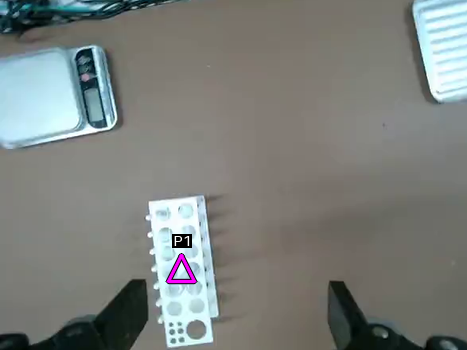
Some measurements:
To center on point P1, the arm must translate left.
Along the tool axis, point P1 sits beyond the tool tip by 29.5 centimetres.
